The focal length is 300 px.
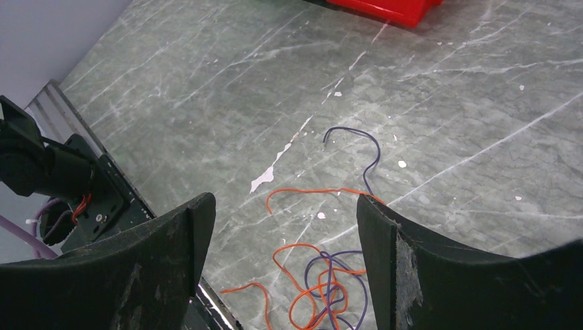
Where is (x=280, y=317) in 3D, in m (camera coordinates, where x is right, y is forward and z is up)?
(-0.016, 0.283, -0.147)

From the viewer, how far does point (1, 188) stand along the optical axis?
0.518 meters

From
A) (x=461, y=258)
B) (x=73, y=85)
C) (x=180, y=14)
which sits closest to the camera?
(x=461, y=258)

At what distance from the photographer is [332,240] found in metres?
0.291

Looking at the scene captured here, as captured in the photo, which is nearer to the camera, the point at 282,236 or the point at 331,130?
the point at 282,236

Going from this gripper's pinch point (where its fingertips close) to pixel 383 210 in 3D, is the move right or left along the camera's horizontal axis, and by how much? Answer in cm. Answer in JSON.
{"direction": "right", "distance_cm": 4.0}

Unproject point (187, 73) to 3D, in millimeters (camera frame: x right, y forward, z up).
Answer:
(-168, 455, 138)

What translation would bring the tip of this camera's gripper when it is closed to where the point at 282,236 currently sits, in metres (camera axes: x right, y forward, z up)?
(-0.009, 0.161, -0.057)

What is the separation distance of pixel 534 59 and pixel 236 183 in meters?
0.331

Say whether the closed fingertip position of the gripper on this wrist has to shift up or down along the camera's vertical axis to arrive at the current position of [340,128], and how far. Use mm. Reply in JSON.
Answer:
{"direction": "up", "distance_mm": 57}

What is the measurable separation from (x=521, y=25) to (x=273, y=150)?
0.289 meters

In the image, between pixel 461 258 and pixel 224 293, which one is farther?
pixel 224 293

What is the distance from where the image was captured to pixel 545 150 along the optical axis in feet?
0.832

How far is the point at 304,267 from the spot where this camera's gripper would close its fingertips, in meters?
0.165

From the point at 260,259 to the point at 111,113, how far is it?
1.216ft

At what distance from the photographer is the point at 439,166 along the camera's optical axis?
0.280 m

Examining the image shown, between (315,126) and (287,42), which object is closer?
(315,126)

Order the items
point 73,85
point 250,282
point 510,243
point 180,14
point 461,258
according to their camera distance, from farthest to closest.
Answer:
point 73,85 → point 180,14 → point 250,282 → point 510,243 → point 461,258

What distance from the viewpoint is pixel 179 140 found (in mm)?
411

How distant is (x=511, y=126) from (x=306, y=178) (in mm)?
200

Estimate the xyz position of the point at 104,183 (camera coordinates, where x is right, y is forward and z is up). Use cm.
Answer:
(-27.1, 41.8, -2.9)

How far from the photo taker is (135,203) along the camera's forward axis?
39.7cm

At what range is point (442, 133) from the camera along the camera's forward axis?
0.289 m

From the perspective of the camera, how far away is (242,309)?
0.980 feet

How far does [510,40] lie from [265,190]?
297 millimetres

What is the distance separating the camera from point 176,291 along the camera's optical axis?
0.101m

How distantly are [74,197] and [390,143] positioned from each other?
42.0cm
